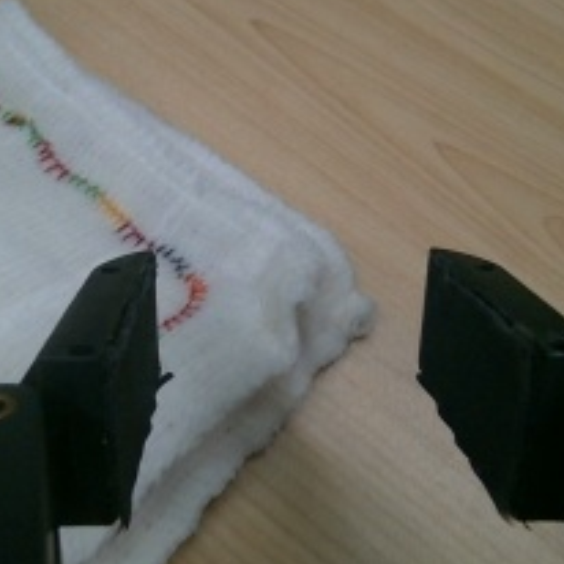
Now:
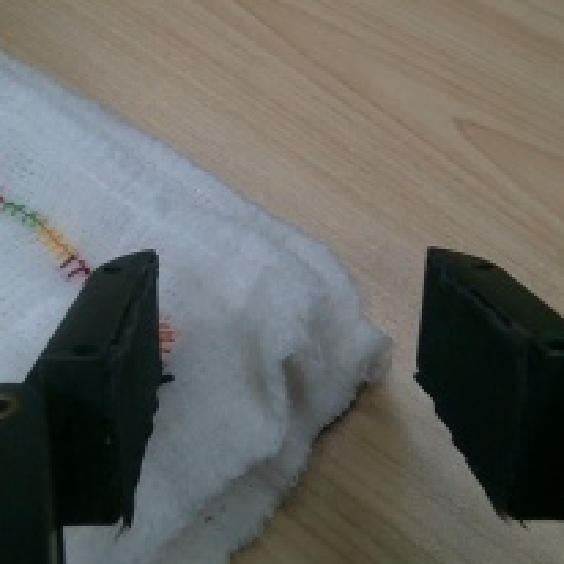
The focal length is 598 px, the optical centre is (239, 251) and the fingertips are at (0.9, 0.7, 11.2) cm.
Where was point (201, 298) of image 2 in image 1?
[227, 263]
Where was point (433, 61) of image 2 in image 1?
[419, 95]
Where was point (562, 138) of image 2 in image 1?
[519, 163]
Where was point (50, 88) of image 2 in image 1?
[110, 89]
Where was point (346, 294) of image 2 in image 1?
[343, 268]
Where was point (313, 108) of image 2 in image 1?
[321, 124]
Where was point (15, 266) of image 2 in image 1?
[80, 228]
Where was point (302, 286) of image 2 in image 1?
[310, 254]
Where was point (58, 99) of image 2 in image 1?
[116, 97]
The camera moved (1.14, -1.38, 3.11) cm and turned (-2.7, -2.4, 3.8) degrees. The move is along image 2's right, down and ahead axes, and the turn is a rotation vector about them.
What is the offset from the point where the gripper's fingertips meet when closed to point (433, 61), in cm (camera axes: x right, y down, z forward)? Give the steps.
Match in image 1: (419, 95)
Lens distortion: small
With the camera's turn undone = (419, 95) rotated by (2.7, 2.4, -3.8) degrees = (437, 49)
Parallax in y = 49 − 61 = -12 px
Pixels from centre = 49 − 251 = -202 px
Depth = (focal length × move down − pixels from centre × move ahead) ÷ parallax = (598 × (-1.38) − (-202) × 3.11) ÷ (-12) = (-825.24 − (-628.22)) ÷ (-12) = -197.02 ÷ (-12) = 16.4 cm
Right of the camera = (x − centre x) × depth ÷ focal length = (433 − 239) × 16.4 ÷ 598 = 5.3 cm
Down from the camera = (y − centre y) × depth ÷ focal length = (61 − 251) × 16.4 ÷ 598 = -5.2 cm
Offset = (right, down, depth) − fingertips = (5.3, -5.2, 16.4) − (0.9, 0.7, 11.2) = (4.4, -5.9, 5.2) cm
Between the fingers? no
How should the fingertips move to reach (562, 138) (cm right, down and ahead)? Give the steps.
Match in image 1: (519, 163)
Lens distortion: small
With the camera's turn undone = (519, 163) rotated by (2.7, 2.4, -3.8) degrees = (545, 112)
Parallax in y = 112 − 138 = -26 px
Pixels from centre = 112 − 251 = -139 px
Depth = (focal length × move down − pixels from centre × move ahead) ÷ parallax = (598 × (-1.38) − (-139) × 3.11) ÷ (-26) = (-825.24 − (-432.29)) ÷ (-26) = -392.95 ÷ (-26) = 15.1 cm
Right of the camera = (x − centre x) × depth ÷ focal length = (562 − 239) × 15.1 ÷ 598 = 8.2 cm
Down from the camera = (y − centre y) × depth ÷ focal length = (138 − 251) × 15.1 ÷ 598 = -2.9 cm
Offset = (right, down, depth) − fingertips = (8.2, -2.9, 15.1) − (0.9, 0.7, 11.2) = (7.3, -3.6, 3.9) cm
Between the fingers? no
